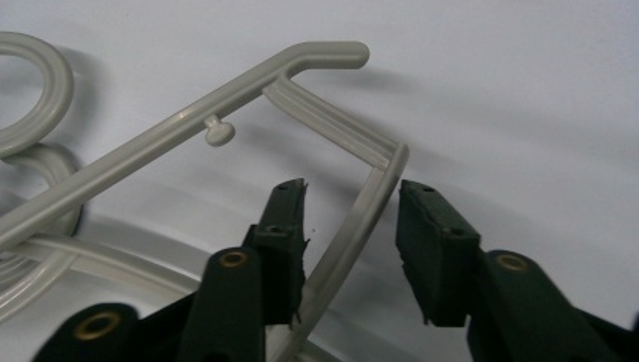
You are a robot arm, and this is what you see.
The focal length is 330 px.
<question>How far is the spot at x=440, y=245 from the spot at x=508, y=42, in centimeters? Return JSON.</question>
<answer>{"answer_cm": 12.6}</answer>
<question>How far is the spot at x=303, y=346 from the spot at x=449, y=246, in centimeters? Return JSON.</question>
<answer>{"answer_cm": 5.1}</answer>
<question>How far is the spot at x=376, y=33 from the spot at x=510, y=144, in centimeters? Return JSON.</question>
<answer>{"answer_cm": 8.0}</answer>
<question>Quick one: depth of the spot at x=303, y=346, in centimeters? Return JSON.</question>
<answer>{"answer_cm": 9.2}</answer>
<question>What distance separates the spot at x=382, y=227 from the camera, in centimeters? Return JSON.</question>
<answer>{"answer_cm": 13.0}</answer>
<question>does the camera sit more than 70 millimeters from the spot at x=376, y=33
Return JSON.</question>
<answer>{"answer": true}</answer>
